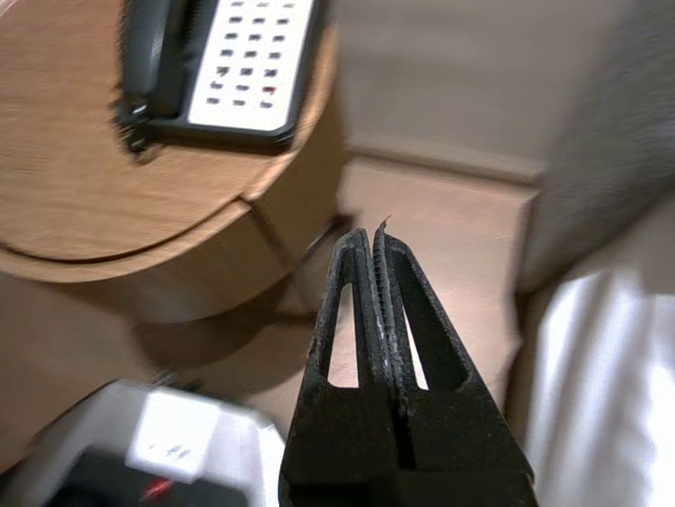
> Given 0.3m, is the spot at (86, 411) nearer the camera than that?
No.
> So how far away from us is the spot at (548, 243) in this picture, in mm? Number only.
596
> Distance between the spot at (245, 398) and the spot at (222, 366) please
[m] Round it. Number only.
0.08
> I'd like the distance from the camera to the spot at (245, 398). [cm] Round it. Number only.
91
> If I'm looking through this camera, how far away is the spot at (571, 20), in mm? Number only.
538
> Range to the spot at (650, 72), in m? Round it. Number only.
0.37
